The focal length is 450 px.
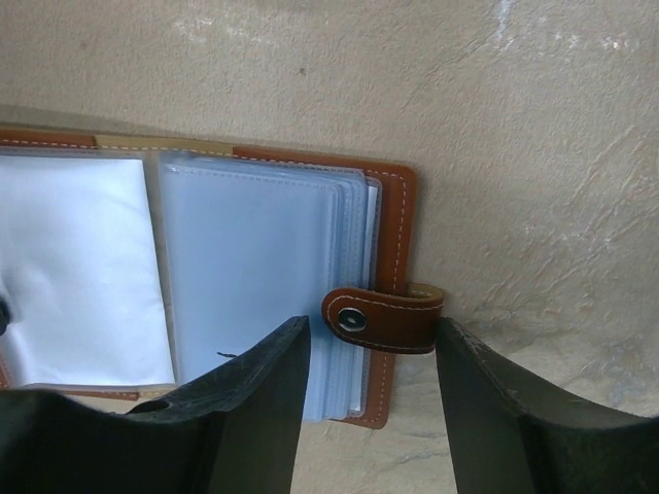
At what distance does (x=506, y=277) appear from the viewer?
0.144 metres

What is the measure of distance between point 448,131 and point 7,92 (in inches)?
5.63

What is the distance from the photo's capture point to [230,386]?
87mm

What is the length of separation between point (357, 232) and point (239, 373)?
6.1cm

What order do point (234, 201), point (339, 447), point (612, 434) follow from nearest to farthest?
point (612, 434) → point (234, 201) → point (339, 447)

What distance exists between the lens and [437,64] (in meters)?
0.124

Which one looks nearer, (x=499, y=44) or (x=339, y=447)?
(x=499, y=44)

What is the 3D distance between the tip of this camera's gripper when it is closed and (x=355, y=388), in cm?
3.4

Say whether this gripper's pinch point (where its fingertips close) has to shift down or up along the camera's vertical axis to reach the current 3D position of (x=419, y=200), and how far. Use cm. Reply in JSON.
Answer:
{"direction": "up", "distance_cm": 4.3}

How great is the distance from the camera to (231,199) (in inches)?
5.57

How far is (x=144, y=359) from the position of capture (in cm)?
17.7

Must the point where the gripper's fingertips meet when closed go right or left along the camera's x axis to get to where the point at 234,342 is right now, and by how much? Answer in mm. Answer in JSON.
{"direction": "left", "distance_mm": 48}

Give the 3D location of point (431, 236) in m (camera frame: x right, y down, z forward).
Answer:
(0.034, -0.004, 0.144)

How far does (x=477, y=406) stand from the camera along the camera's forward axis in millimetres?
86

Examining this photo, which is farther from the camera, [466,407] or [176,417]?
[466,407]

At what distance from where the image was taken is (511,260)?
141 millimetres

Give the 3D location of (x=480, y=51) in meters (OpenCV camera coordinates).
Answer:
(0.042, -0.054, 0.120)

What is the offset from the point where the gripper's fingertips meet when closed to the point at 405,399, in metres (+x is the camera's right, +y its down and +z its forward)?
(0.015, 0.032, 0.025)

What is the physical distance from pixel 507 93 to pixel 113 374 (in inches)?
6.78

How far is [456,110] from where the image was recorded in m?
0.128

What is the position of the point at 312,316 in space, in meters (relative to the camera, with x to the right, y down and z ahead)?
(-0.005, 0.024, 0.154)

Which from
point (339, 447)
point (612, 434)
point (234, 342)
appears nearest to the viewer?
point (612, 434)

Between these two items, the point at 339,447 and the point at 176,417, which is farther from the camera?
the point at 339,447

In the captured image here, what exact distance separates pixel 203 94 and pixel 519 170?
0.100 m

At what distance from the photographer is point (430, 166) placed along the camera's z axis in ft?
0.444

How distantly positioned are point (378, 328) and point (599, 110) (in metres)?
0.092

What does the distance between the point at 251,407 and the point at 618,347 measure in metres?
0.131
